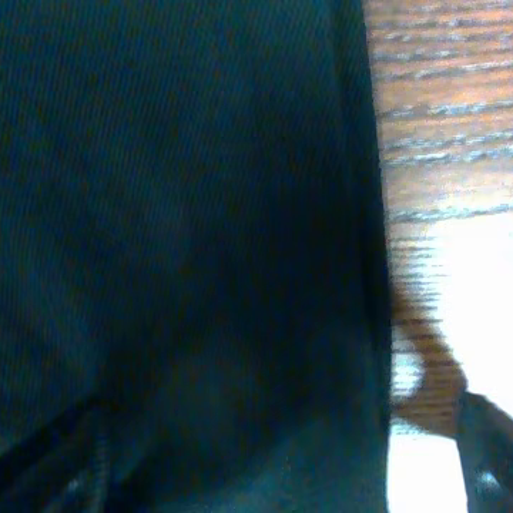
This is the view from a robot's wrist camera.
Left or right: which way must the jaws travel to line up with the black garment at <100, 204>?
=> Left.
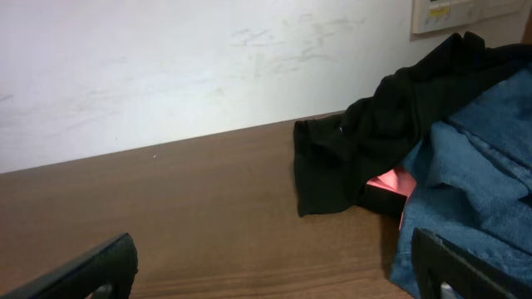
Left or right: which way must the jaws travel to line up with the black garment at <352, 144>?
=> Right.
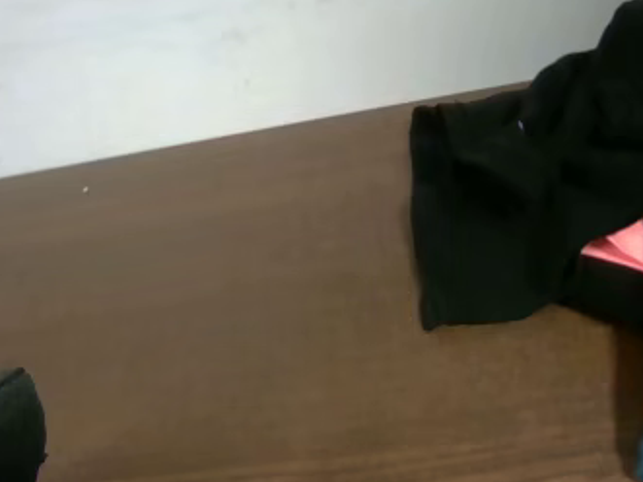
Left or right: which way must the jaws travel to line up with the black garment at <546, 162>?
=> Right.
